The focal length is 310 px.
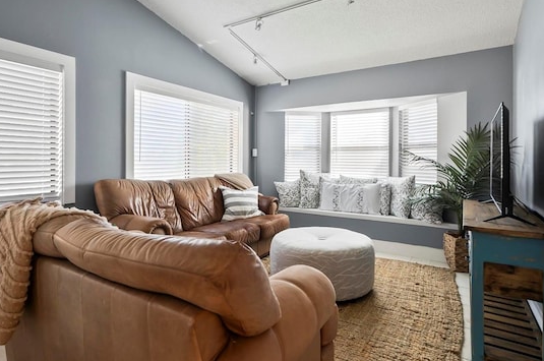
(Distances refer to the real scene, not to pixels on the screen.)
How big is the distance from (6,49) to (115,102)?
98 centimetres

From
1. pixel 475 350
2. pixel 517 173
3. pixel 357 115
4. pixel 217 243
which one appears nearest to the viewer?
pixel 217 243

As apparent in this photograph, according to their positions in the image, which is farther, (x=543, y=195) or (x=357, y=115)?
(x=357, y=115)

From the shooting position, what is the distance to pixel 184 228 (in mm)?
3403

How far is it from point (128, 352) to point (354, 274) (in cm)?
195

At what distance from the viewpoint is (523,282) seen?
5.52 ft

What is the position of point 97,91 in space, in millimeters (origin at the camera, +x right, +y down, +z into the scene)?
(-1763, -902, 2991)

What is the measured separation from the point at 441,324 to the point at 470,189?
5.74 feet

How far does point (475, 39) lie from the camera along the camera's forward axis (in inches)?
133

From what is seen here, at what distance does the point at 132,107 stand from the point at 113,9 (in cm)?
100

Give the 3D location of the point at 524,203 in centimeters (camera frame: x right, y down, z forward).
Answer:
(216, 20, 271)

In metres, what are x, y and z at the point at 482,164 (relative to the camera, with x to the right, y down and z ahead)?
(2.23, -0.18, 3.32)

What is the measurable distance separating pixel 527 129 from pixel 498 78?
118cm

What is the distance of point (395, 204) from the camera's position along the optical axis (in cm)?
410

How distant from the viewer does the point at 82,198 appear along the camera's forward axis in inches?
115

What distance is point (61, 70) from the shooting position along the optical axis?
269 cm

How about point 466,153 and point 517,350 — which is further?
point 466,153

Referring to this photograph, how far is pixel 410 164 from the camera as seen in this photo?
14.4 feet

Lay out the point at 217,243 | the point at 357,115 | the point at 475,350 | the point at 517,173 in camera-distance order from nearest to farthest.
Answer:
the point at 217,243 → the point at 475,350 → the point at 517,173 → the point at 357,115

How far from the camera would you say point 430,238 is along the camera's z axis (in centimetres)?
380

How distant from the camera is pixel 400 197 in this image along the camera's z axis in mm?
4051

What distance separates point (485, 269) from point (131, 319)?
180 cm

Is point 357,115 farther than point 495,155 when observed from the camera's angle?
Yes
